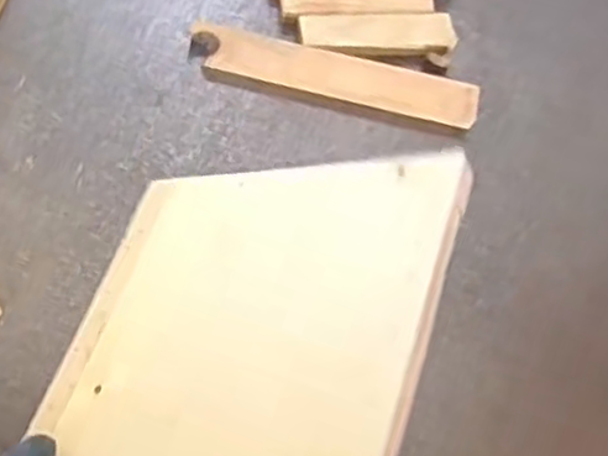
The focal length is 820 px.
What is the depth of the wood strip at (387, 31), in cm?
82.1
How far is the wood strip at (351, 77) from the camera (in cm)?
80.2
